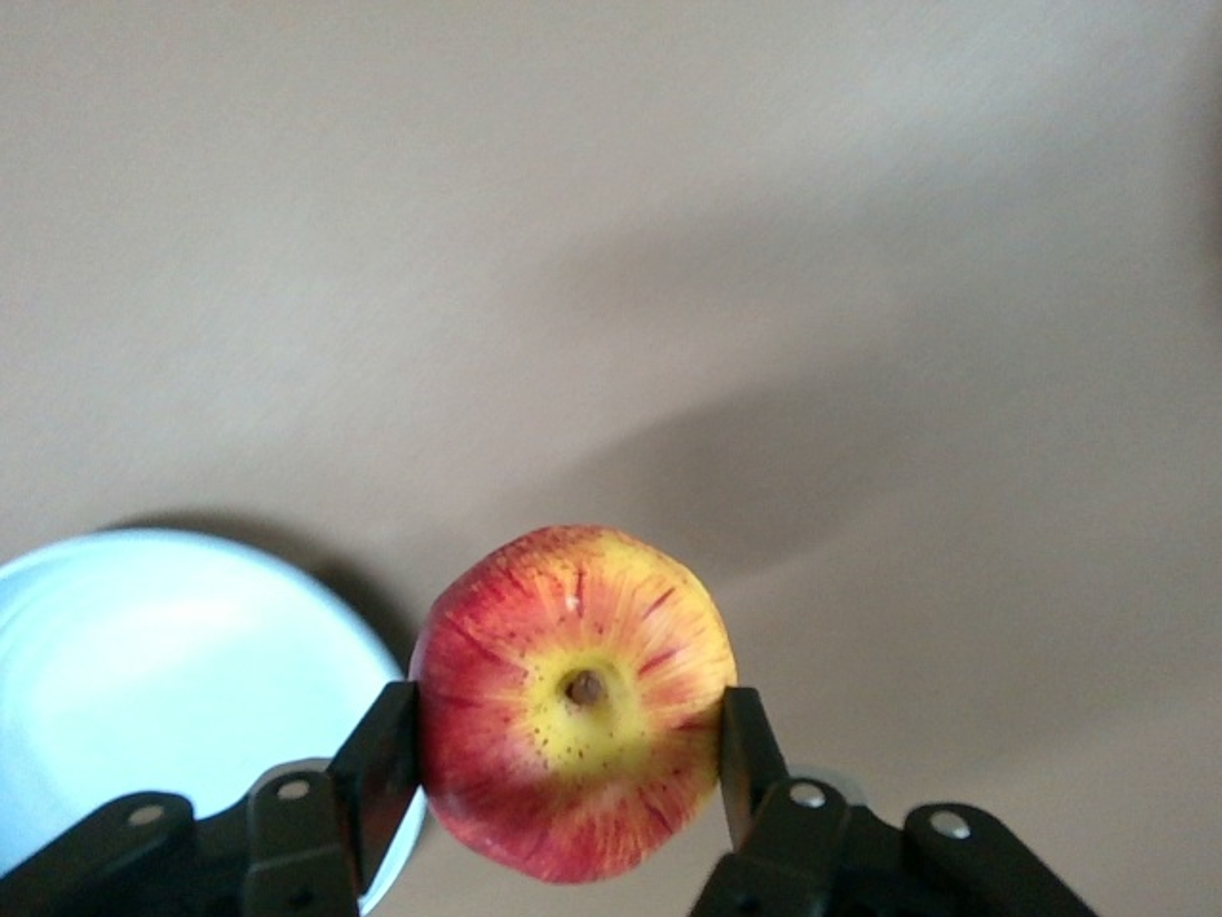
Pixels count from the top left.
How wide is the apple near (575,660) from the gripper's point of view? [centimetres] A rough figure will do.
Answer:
6
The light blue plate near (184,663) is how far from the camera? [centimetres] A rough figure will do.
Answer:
30
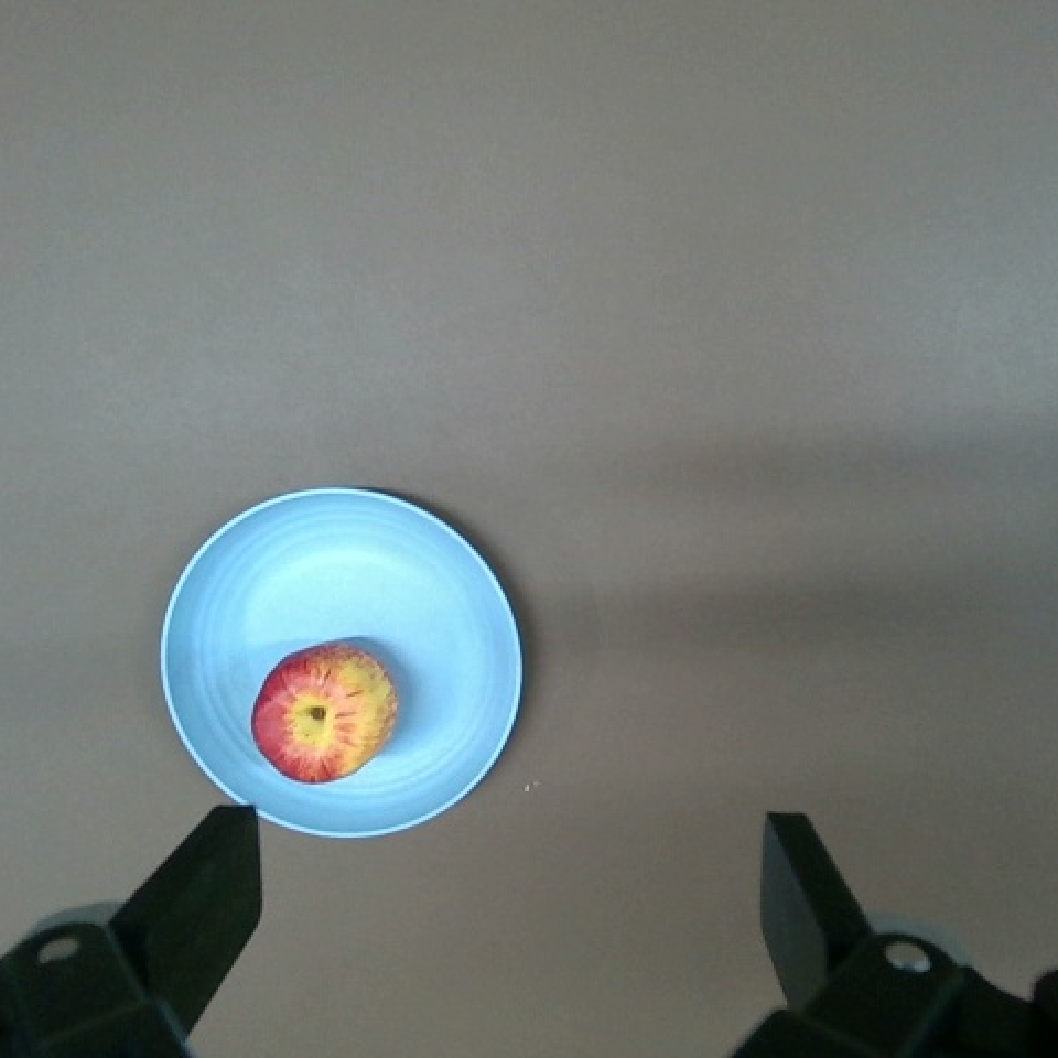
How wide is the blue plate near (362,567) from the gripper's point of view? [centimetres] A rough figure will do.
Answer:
20
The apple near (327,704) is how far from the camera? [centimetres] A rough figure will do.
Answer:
43
